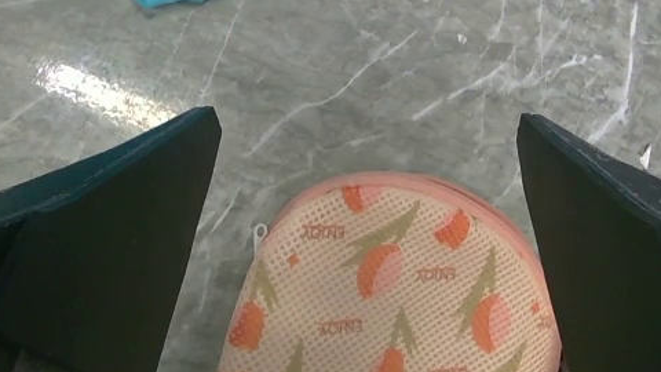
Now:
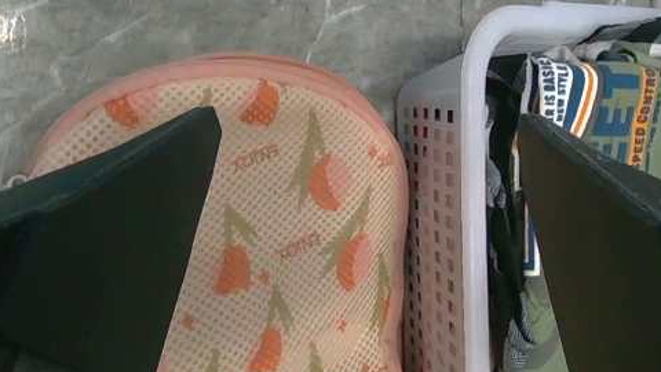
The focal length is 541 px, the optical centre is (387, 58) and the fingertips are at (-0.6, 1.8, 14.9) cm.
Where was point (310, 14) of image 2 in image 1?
[502, 172]
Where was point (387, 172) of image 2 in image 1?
[544, 335]
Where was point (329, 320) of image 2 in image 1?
out of view
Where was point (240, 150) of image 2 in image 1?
[426, 263]
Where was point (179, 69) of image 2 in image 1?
[400, 179]
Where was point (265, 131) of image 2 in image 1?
[449, 253]
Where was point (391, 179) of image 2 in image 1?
[546, 344]
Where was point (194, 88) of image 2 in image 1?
[408, 197]
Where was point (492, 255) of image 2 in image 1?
out of view
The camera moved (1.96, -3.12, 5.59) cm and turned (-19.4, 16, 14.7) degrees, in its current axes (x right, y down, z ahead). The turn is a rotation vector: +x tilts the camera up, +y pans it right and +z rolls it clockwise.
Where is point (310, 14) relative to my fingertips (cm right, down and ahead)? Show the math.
Match in image 1: (502, 172)
Lens distortion: small
Corrected for the turn = (502, 172) rotated by (19.4, -16, -14.7) degrees = (350, -26)
Shift in x = 350 - 310 = 40 px
Pixels from centre = 350 - 387 = -37 px
Depth = (focal length × move right - pixels from centre × move ahead) / shift = (541 × 1.96 - (-37) × 5.59) / 40 = (1060.36 - (-206.83)) / 40 = 1267.19 / 40 = 31.7 cm
Right of the camera = (x - centre x) × depth / focal length = (310 - 387) × 31.7 / 541 = -4.5 cm
Down from the camera = (y - centre y) × depth / focal length = (14 - 58) × 31.7 / 541 = -2.6 cm
From the fingertips = (right, down, depth) - fingertips = (-4.5, -2.6, 31.7) - (-0.6, 1.8, 14.9) = (-3.9, -4.4, 16.8) cm
Would the fingertips close on that exact spot? no
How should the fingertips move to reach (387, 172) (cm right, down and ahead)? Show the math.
Match in image 1: (544, 335)
Lens distortion: small
Corrected for the turn = (544, 335) rotated by (19.4, -16, -14.7) degrees = (416, 102)
Shift in y = 102 - 172 = -70 px
Pixels from centre = 102 - 58 = 44 px
Depth = (focal length × move down - pixels from centre × move ahead) / shift = (541 × (-3.12) - 44 × 5.59) / (-70) = (-1687.92 - 245.96) / (-70) = -1933.88 / (-70) = 27.6 cm
Right of the camera = (x - centre x) × depth / focal length = (387 - 387) × 27.6 / 541 = 0.0 cm
Down from the camera = (y - centre y) × depth / focal length = (172 - 58) × 27.6 / 541 = 5.8 cm
From the fingertips = (right, down, depth) - fingertips = (0.0, 5.8, 27.6) - (-0.6, 1.8, 14.9) = (0.6, 4.0, 12.7) cm
Would the fingertips close on that exact spot? no
